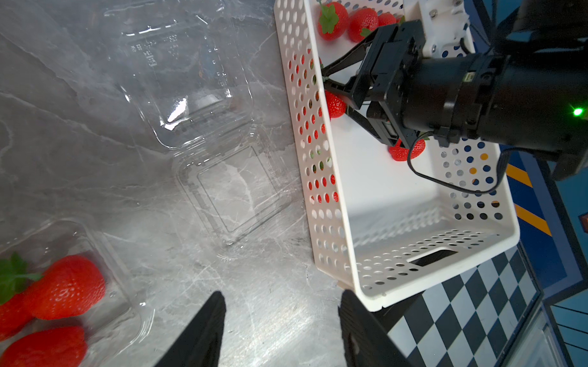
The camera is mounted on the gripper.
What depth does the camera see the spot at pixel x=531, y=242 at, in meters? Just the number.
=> 0.378
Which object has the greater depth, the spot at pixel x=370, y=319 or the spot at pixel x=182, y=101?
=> spot at pixel x=182, y=101
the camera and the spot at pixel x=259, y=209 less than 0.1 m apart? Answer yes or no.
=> no
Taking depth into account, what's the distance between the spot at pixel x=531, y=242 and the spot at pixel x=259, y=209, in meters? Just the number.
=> 0.464
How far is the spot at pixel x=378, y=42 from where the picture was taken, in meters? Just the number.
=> 0.198
